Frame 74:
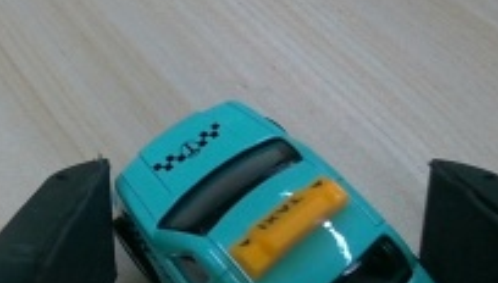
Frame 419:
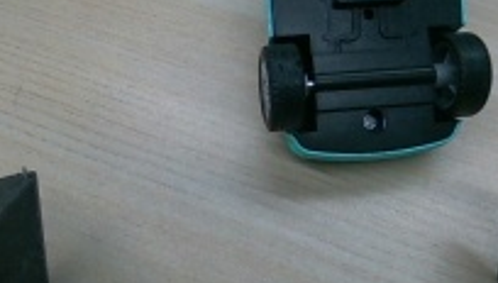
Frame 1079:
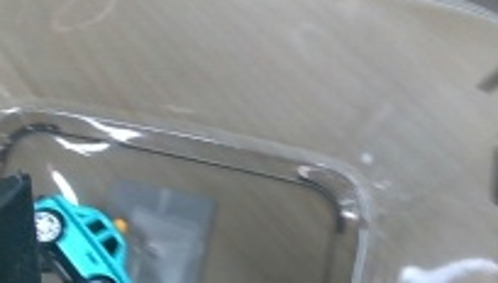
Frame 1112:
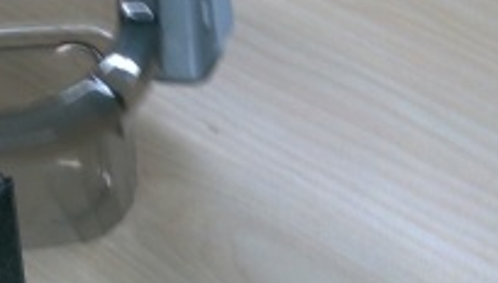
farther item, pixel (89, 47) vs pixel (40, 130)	pixel (89, 47)
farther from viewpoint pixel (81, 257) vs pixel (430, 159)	pixel (430, 159)
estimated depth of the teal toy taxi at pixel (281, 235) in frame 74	8.9 cm
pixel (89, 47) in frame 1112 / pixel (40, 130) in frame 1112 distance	18.2 cm
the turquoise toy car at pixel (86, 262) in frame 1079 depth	20.8 cm
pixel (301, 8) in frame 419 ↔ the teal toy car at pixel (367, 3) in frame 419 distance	1.3 cm
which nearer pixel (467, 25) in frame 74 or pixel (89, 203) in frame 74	pixel (89, 203) in frame 74
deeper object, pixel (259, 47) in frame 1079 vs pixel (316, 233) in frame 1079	pixel (316, 233) in frame 1079
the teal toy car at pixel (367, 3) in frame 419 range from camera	10.2 cm
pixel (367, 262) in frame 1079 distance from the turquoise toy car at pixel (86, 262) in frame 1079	13.1 cm
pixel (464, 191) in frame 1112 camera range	26.6 cm
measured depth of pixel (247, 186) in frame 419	11.0 cm
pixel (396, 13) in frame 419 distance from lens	10.4 cm
